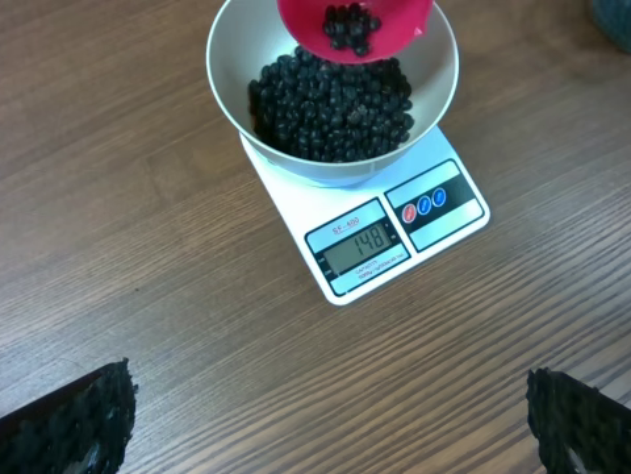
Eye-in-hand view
Prompt: Find the real distance, not the image one, between the point at [342, 249] and the point at [343, 345]. Reply in plain English.
Response: The point at [342, 249] and the point at [343, 345] sit about 7.4 cm from each other.

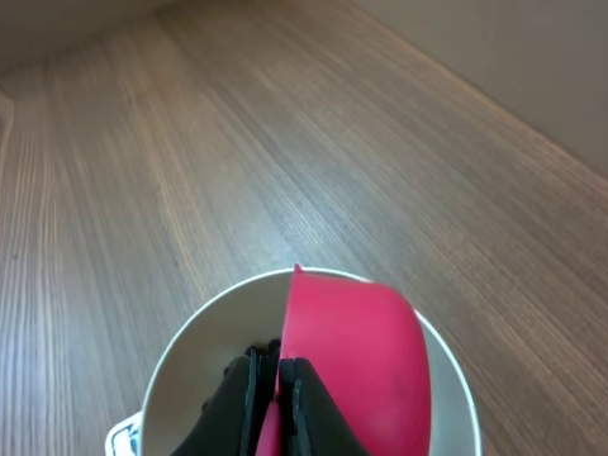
Prompt: Find the real distance, not the image one, between the point at [594, 33] and the point at [418, 43]. Reply in plain English.
Response: The point at [594, 33] and the point at [418, 43] sit about 23.5 cm from each other.

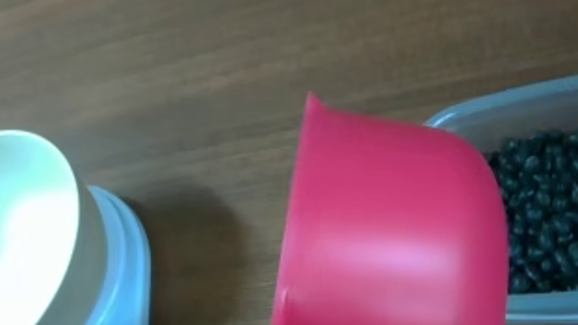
Prompt: Find the real distance, not the image one, between the point at [231, 155] and the pink scoop near [389, 299]. Reply in plain English.
Response: The point at [231, 155] and the pink scoop near [389, 299] sit about 34.9 cm from each other.

